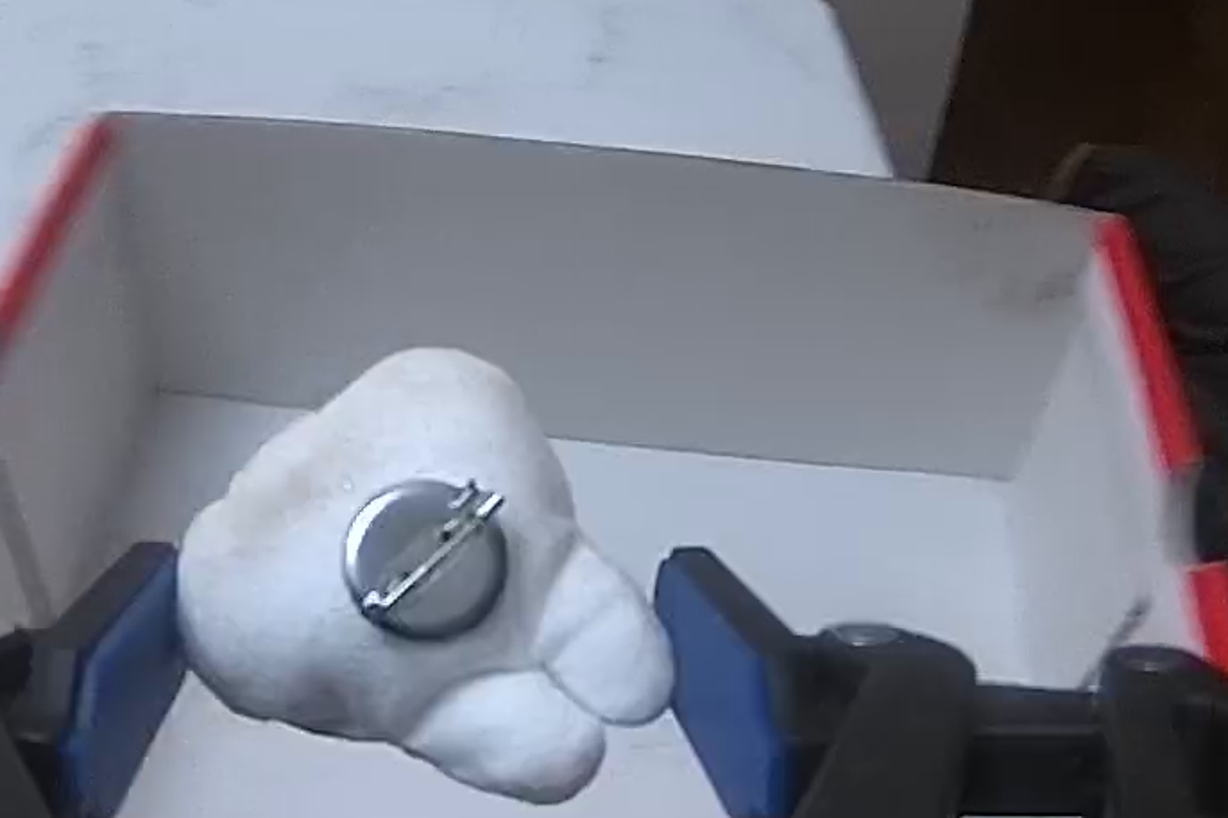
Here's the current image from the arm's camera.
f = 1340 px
Operator: Sweeping upward from the bottom border of the picture, would the round metal pin-back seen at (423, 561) be reached after the white plush toy?
Robot: Yes.
Operator: The left gripper takes the white plush toy and the right gripper takes the round metal pin-back, both held across their width. Which gripper is opened further, right arm or left arm?
Robot: Left arm.
Operator: If the white plush toy were tagged 'small' and the round metal pin-back tagged 'large', would the tags be wrong?
Robot: Yes.
